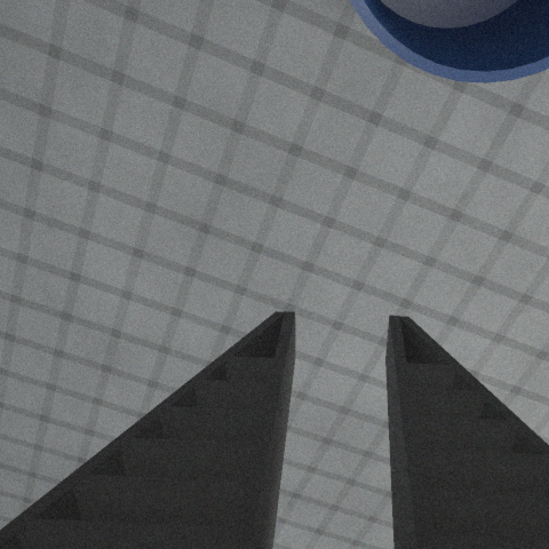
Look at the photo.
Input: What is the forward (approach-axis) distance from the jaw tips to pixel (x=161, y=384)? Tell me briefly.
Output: About 15.8 cm along the axis.
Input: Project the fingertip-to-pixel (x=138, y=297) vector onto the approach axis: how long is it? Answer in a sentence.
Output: That'd be 15.9 cm.
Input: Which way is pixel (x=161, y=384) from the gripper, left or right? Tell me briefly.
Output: Left, as far as I can tell.
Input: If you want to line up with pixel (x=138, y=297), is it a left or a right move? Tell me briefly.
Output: Should be left.
